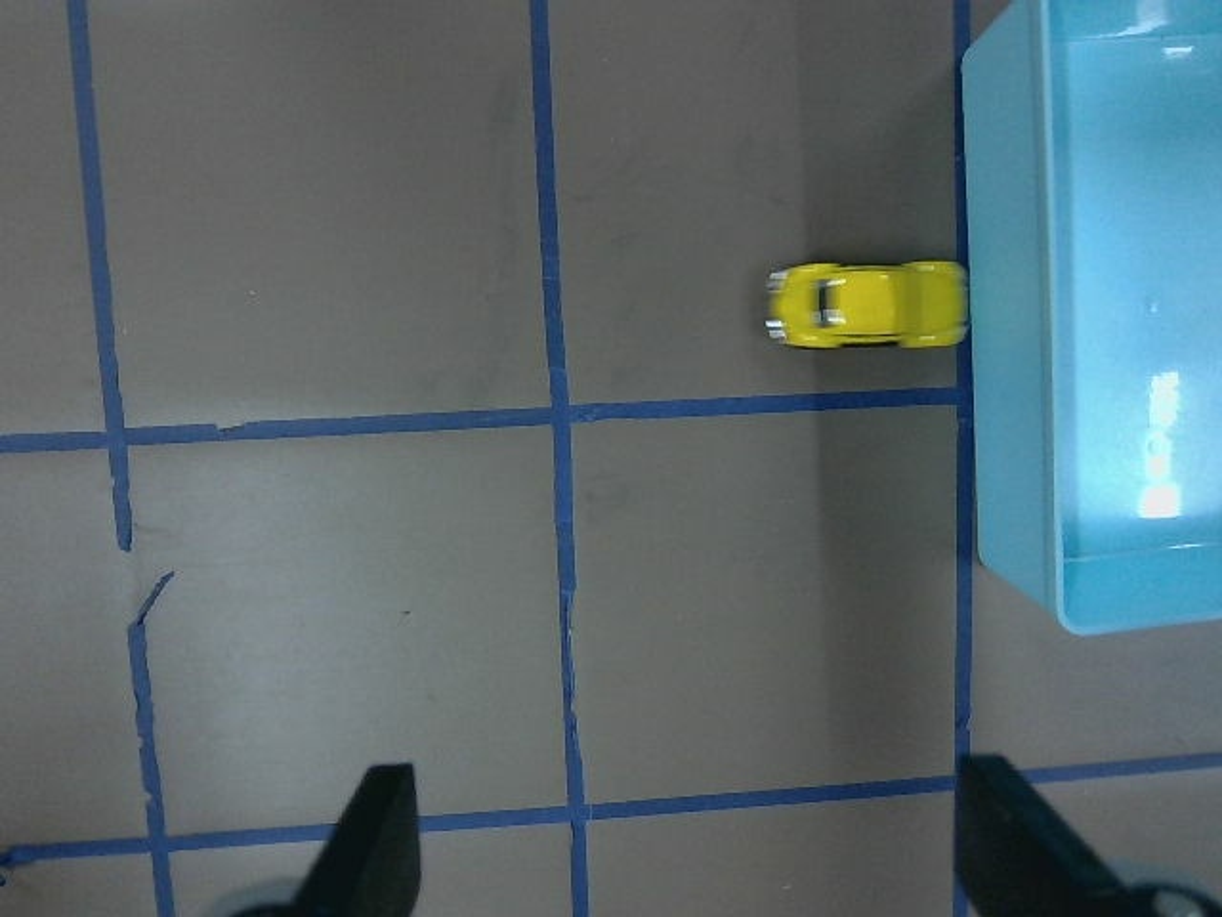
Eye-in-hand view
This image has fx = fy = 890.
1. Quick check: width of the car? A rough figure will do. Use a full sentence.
To grasp the car, the gripper must open about 4 cm.
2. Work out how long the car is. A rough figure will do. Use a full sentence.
Measured end to end, the car is approximately 11 cm.
